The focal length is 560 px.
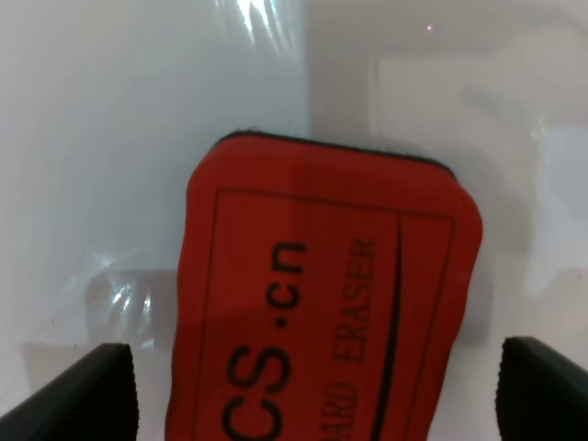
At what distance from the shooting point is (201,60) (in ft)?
0.37

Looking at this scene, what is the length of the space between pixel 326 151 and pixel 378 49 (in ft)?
0.08

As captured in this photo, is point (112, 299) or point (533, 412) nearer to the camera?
point (533, 412)

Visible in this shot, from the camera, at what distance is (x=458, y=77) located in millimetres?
116

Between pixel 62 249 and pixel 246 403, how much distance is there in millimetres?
53

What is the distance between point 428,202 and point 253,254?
0.116 ft

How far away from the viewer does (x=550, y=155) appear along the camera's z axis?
121mm

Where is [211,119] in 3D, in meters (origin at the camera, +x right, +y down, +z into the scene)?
(-0.017, -0.020, 0.116)

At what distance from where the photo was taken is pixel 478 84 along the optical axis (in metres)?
0.12

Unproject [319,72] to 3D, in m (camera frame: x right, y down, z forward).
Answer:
(0.005, -0.030, 0.114)

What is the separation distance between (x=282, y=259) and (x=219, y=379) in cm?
3.0

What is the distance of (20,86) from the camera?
11.4 centimetres

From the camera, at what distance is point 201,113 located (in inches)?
4.55

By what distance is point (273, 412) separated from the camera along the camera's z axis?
12.0cm

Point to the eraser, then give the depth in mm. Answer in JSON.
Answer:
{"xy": [322, 304], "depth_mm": 112}

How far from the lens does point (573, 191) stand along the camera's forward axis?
124 millimetres
